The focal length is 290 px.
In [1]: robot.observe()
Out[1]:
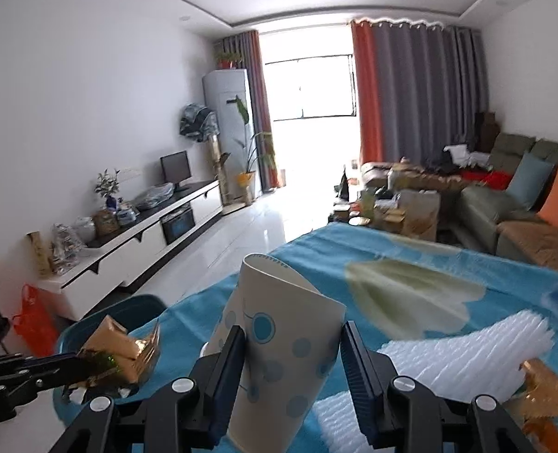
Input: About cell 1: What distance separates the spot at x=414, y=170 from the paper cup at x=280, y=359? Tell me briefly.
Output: Just about 244cm.
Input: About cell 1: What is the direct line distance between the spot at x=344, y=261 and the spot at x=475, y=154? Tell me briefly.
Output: Estimated: 263cm.
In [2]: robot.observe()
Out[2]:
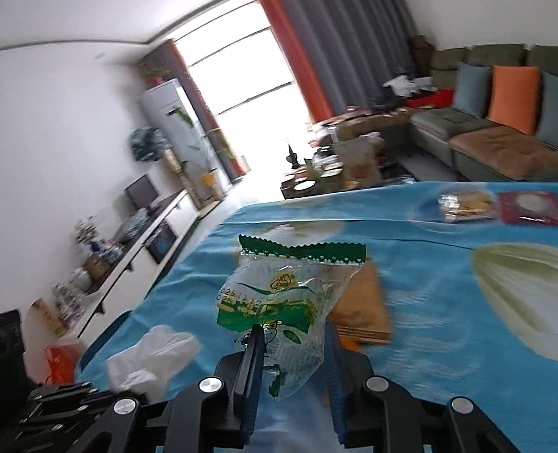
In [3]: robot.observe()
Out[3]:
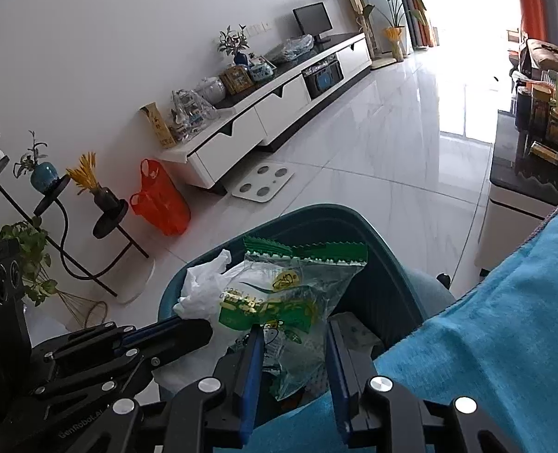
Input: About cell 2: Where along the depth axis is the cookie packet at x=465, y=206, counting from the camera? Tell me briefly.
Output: 23cm, roughly.
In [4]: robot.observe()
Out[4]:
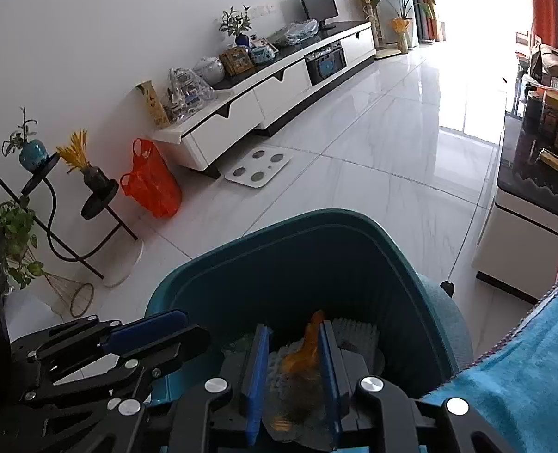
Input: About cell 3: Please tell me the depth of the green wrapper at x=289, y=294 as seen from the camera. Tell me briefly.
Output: 12cm or so.
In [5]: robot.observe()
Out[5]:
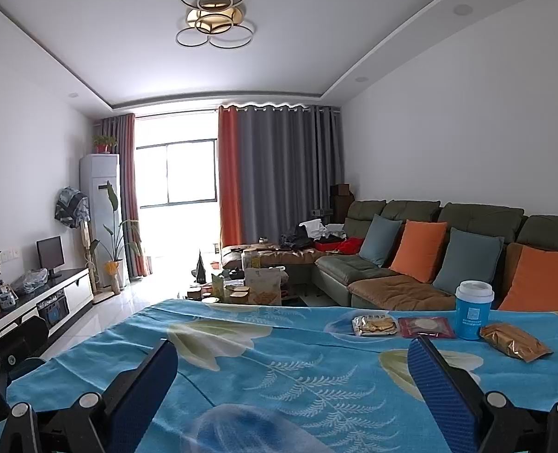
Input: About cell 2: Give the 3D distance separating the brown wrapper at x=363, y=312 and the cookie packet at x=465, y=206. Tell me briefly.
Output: About 15cm, straight-line.
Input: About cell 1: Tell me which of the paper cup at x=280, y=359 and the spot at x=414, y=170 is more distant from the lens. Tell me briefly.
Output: The spot at x=414, y=170.
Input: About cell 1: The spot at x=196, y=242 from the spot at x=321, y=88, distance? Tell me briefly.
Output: Best guess: 241cm.
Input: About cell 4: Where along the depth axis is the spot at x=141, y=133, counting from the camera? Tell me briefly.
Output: Somewhere near 125cm.
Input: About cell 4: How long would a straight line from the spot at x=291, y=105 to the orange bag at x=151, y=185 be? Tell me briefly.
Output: About 90cm, straight-line.
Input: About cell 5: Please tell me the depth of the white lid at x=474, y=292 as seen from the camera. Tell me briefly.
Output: Roughly 28cm.
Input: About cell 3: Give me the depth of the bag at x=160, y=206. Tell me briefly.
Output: That's 126cm.
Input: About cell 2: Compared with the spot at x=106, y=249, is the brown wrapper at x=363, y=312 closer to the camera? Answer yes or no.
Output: Yes
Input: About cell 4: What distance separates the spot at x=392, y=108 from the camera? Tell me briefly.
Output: Around 145cm.
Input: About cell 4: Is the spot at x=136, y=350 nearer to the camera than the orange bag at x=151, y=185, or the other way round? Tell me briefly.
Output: The spot at x=136, y=350, I think.
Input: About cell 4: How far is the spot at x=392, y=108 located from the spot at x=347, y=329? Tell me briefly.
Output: 156cm
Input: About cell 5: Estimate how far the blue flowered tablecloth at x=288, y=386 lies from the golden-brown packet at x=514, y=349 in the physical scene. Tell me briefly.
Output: Somewhere around 26cm.
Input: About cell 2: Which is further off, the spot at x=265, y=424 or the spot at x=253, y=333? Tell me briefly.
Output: The spot at x=265, y=424 is deeper.
